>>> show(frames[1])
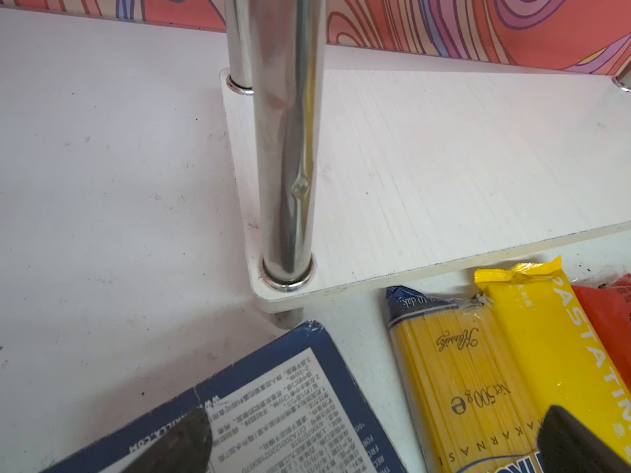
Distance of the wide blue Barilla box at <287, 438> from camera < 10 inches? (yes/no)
yes

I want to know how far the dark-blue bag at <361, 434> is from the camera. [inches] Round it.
6

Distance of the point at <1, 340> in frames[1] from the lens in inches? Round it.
9

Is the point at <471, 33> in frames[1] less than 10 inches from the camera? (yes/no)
no

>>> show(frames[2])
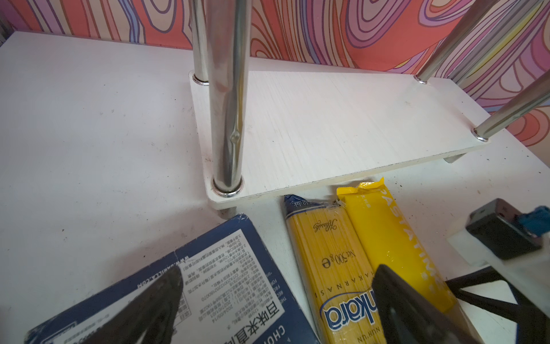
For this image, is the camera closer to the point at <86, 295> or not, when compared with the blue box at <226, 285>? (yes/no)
no

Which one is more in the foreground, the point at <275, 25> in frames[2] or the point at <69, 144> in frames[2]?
point at <69, 144> in frames[2]

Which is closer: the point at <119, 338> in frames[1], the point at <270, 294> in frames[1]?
point at <270, 294> in frames[1]

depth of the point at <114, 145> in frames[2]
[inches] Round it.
10

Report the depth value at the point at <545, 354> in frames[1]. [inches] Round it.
8

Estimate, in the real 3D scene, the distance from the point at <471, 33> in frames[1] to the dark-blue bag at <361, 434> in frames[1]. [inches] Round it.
22

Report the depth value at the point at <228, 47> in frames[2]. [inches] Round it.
4

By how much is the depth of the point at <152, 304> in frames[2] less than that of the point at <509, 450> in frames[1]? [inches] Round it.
4

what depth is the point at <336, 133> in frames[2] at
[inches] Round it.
11

